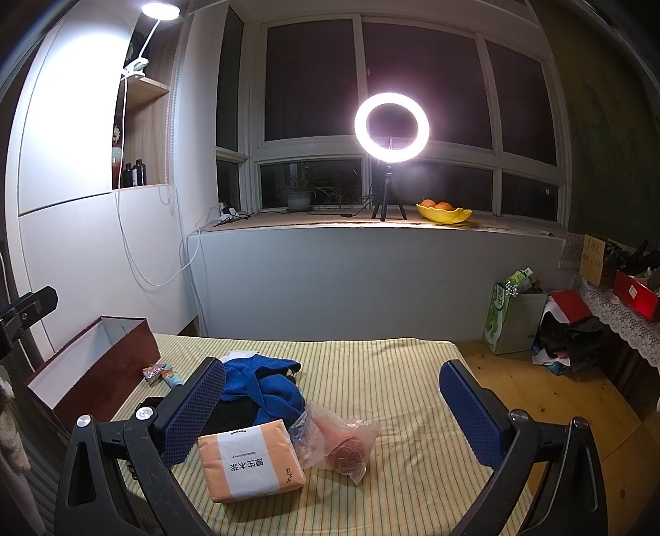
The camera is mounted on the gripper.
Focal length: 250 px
Question: Of pixel (544, 312) and pixel (449, 454), which lies nearer to the camera? Reply in plain English.
Answer: Pixel (449, 454) is closer to the camera.

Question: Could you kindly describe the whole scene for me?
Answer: A room is seen at night, with large dark windows above a wide sill that holds a lit ring light, a potted plant and a yellow bowl of orange fruit. In front is a covered surface with an open box, blue fabric, an orange package and a clear plastic bag, while white cabinets stand on the left. On the right, bags and boxes sit on a wooden floor and on a table with a lacy cloth.

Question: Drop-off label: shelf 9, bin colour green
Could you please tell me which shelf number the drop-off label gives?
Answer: The label gives shelf 9.

Question: From this vantage point, how far off is the tissue pack @ (251, 464)? Reply in plain English.
Answer: 8.3 in, roughly.

Question: What's the straight distance from the tissue pack @ (251, 464) over to the blue cloth @ (259, 383)? Reply in plain English.
Answer: It's about 5.5 in.

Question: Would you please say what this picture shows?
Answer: It shows a room seen from between two dark gripper jaws, with household items on a covered surface in front of a wide window with a glowing ring light on its sill.

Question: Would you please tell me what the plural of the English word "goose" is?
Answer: The plural of "goose" is "geese".

Question: Estimate depth: the blue cloth @ (259, 383). Reply in plain English.
Answer: It's roughly 13.5 in from the lens.

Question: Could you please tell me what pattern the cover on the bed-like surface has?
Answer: Thin stripes

